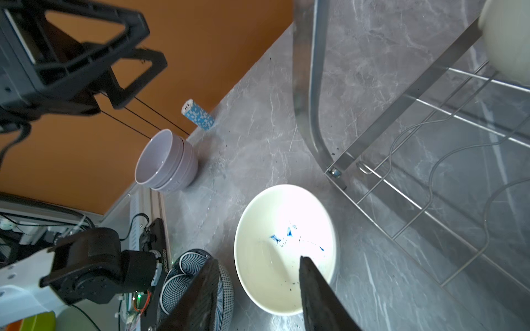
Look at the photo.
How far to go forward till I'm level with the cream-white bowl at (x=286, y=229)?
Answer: about 12.6 centimeters
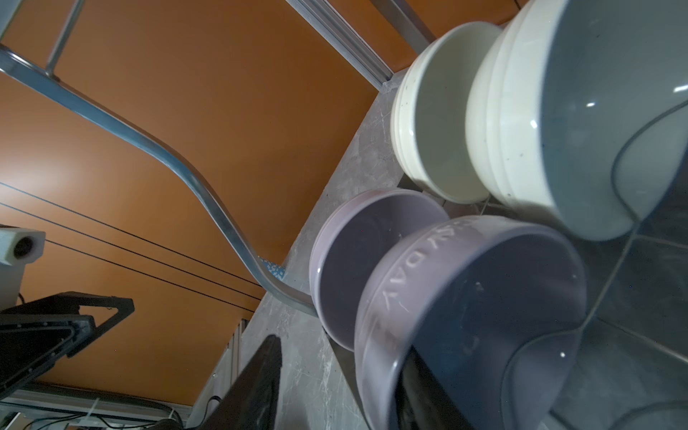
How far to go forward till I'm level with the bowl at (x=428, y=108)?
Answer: about 10.5 centimeters
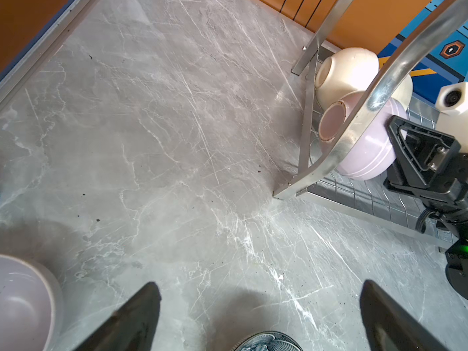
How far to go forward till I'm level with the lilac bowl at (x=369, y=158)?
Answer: about 17.8 centimeters
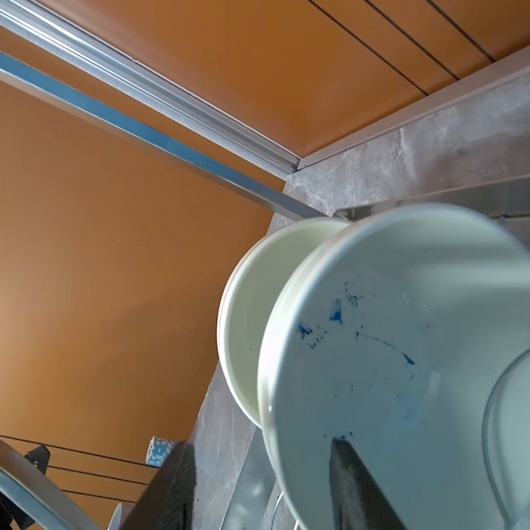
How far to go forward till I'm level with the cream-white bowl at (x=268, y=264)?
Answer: about 9.0 centimeters
